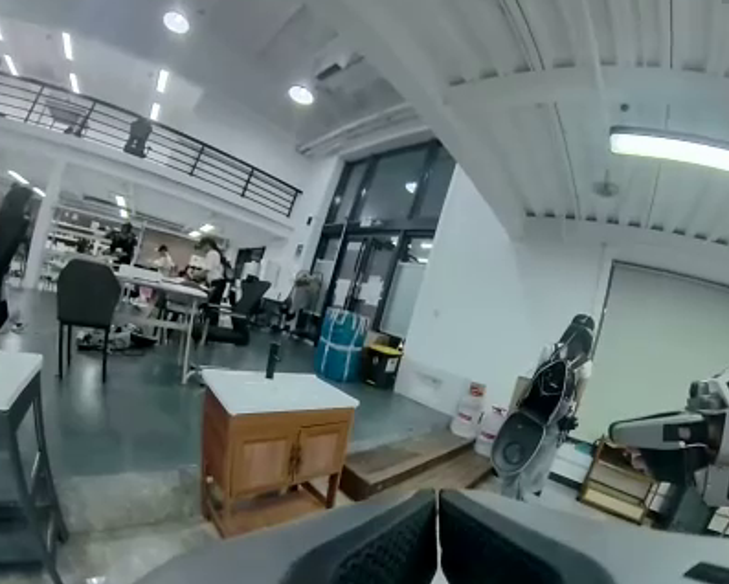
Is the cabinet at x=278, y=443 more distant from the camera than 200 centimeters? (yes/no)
No.
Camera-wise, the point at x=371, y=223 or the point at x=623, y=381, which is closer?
The point at x=623, y=381.
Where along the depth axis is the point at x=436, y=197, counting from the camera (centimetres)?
479 centimeters.
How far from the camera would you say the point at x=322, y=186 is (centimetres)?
698 centimeters.
